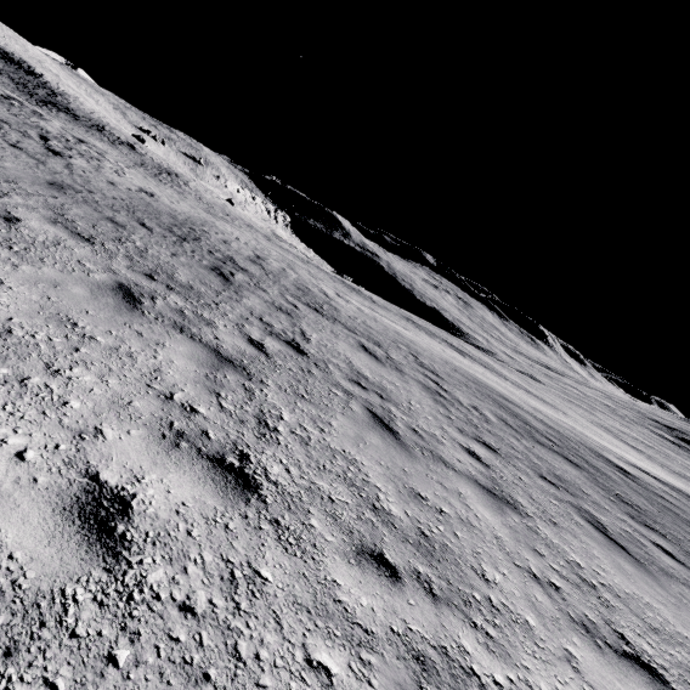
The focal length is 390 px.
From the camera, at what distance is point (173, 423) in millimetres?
3297

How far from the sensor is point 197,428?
3.41 m

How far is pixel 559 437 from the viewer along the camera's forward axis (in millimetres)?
12184

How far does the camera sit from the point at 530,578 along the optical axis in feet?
13.1

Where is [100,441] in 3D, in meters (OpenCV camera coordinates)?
(-1.70, 0.67, 2.69)

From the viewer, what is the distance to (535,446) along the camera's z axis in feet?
31.4

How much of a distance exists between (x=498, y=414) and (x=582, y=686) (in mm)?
8271

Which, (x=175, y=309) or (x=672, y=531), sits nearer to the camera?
(x=175, y=309)

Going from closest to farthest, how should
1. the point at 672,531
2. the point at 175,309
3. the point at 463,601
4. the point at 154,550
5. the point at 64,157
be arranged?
the point at 154,550, the point at 463,601, the point at 175,309, the point at 672,531, the point at 64,157

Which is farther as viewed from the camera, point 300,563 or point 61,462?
point 300,563

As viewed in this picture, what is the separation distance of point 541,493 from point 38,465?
6.96 m

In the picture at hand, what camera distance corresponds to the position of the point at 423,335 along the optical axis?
45.2 m

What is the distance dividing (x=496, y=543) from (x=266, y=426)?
9.23ft

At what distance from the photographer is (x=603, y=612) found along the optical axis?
13.5 ft

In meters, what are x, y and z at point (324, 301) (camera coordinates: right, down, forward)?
(-0.69, -1.48, 13.31)

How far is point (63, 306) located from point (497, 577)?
5189 mm

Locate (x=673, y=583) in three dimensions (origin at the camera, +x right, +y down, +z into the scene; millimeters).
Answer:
(4922, 3575, 5922)

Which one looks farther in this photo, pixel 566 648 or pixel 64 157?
pixel 64 157

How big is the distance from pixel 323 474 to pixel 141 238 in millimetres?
7296

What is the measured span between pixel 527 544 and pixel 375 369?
4.56m

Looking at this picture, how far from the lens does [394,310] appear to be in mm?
57675

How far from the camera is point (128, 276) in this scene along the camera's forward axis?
239 inches

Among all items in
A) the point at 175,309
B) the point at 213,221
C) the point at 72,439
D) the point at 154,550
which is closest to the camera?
the point at 154,550
